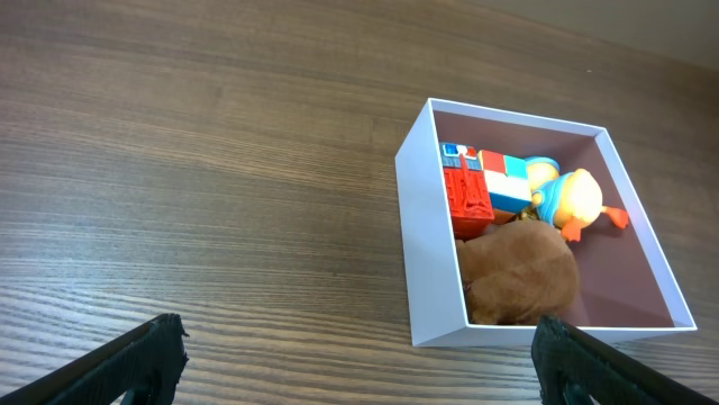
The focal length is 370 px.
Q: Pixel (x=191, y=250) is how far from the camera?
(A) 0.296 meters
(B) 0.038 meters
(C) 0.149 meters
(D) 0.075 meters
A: A
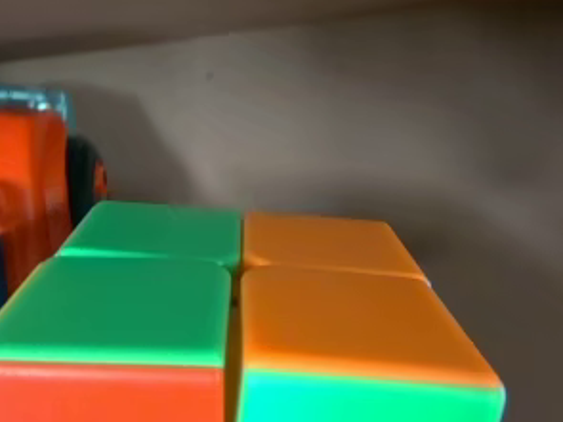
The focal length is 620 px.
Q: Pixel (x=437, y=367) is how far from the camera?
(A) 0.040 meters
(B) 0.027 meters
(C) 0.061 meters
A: C
